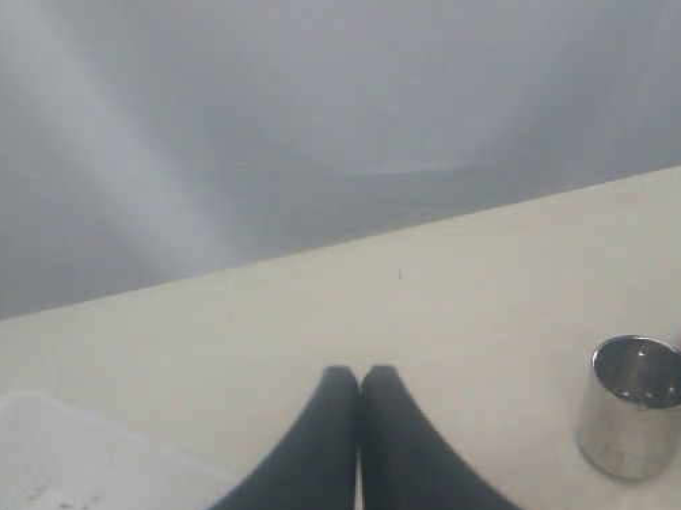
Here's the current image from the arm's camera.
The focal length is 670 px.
Q: Depth reading at the surface at (596,41) in cm?
A: 95.0 centimetres.
Q: Tell me the distance between the grey curtain at (339,90) and the surface at (546,280). [cm]
A: 41.7 centimetres.
Q: is the grey curtain at (339,90) nearer to camera compared to the surface at (33,398)
(Y/N)
A: N.
Q: How much distance separates the camera from the surface at (246,375) in cm?
A: 57.4 centimetres.
Q: From this vantage point, how far off is the surface at (601,52) in cm?
A: 96.2 centimetres.
Q: Give the depth of the surface at (19,299) relative to the camera. [cm]
A: 93.4 centimetres.
Q: From the camera, how far is the surface at (493,102) in cm?
A: 97.6 centimetres.
Q: The surface at (546,280) — depth in cm?
A: 64.1 centimetres.
